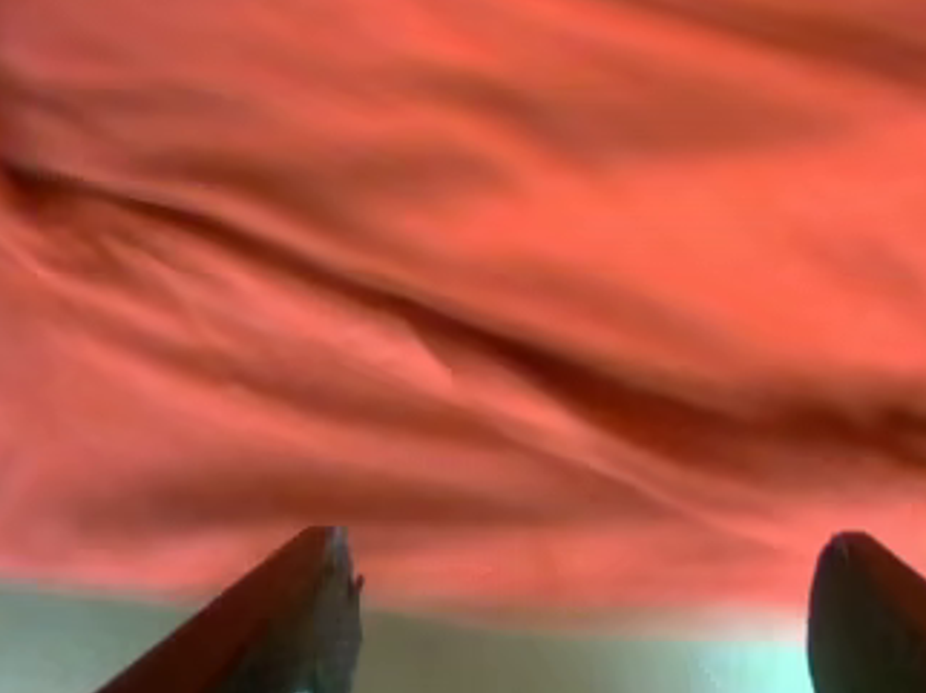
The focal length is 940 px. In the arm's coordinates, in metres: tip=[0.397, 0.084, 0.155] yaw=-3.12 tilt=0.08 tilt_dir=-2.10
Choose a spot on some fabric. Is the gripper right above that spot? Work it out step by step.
Fabric: at (605, 153)
Going straight down, the gripper lands at: (557, 152)
Offset right in the picture: about 0.012 m
Offset up in the picture: about 0.000 m
Picture right, in the arm's axes = (cos(yaw), sin(yaw)) = (cos(-3.12), sin(-3.12)) = (-1.000, -0.022)
Picture up, in the arm's axes = (-sin(yaw), cos(yaw)) = (0.022, -1.000)
Move = offset right * picture right + offset up * picture up = 0.012 * (-1.000, -0.022) + 0.000 * (0.022, -1.000) = (-0.012, 0.000) m
Target = tip + move = (0.397, 0.084) + (-0.012, 0.000) = (0.385, 0.084) m
Distance to move = sqrt((-0.012)^2 + 0.000^2) = 0.012 m
Lined up (within 0.02 m)? 0.012 < 0.02, so yes
